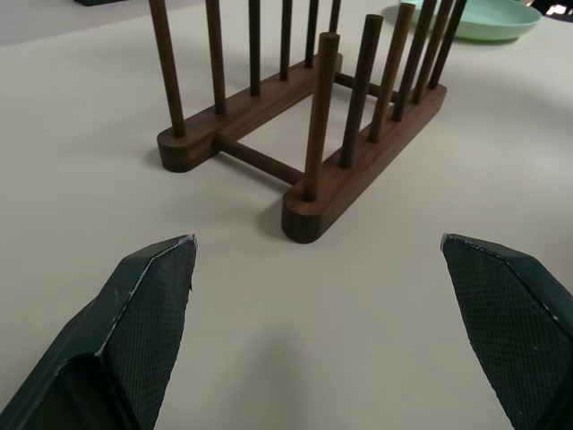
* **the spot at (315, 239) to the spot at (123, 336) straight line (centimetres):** 13.0
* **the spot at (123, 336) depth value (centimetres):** 6.1
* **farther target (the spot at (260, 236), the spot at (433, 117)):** spot at (433, 117)
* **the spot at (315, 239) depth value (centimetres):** 18.3
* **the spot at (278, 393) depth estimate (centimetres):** 12.5
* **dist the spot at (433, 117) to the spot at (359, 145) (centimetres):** 11.3
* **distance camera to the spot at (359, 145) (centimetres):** 22.1
